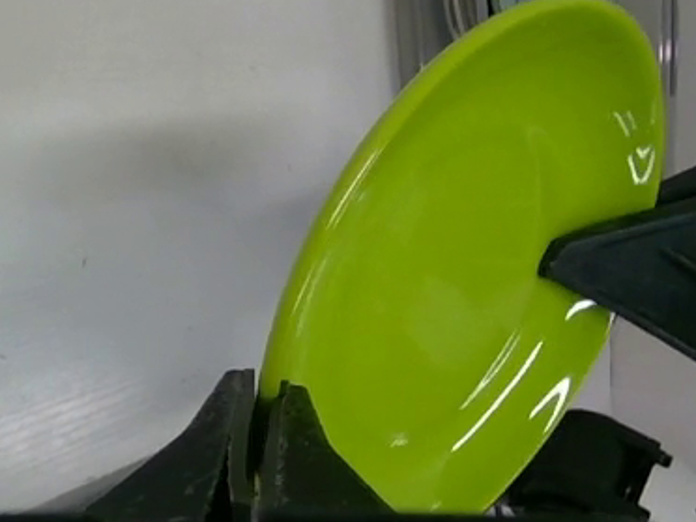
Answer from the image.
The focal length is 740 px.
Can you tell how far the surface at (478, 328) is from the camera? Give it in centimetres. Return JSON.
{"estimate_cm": 21.6}
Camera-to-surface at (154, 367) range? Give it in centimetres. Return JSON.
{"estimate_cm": 37.9}
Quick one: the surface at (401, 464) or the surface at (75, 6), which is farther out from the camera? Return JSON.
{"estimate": "surface at (75, 6)"}
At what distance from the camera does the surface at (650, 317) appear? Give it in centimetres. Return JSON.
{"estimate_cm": 23.6}
